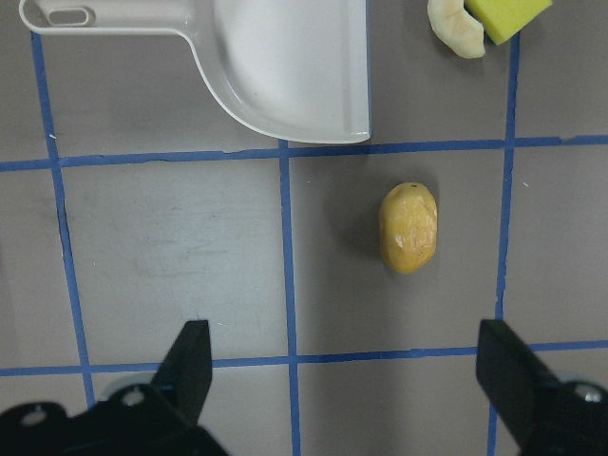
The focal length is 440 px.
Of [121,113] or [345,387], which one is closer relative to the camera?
[121,113]

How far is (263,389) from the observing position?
0.495m

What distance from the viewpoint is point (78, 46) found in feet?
1.460

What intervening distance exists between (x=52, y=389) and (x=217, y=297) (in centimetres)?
21.2

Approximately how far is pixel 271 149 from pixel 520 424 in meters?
0.389

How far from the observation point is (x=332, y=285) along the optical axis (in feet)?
1.594

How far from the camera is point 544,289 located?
1.620 feet

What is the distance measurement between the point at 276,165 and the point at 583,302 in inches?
14.89

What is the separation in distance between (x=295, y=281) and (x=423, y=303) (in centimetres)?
14.5

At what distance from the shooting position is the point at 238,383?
493 millimetres

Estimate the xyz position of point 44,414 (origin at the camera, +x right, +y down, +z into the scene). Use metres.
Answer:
(-0.055, 0.039, 0.091)

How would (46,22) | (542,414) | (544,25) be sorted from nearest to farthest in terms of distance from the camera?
(542,414) → (46,22) → (544,25)

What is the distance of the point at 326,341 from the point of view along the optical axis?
492 mm

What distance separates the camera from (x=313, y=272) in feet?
1.586

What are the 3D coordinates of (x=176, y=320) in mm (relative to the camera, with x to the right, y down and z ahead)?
(-145, 103, 483)

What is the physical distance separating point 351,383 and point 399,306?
0.104 m

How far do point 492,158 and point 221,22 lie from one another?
0.315 meters

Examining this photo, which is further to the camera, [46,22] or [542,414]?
[46,22]

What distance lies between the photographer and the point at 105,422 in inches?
3.49

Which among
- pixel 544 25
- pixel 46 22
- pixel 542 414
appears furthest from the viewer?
pixel 544 25

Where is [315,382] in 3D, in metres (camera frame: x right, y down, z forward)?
(0.009, 0.175, 0.496)

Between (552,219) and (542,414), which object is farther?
(552,219)

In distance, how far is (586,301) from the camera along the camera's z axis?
1.629 feet
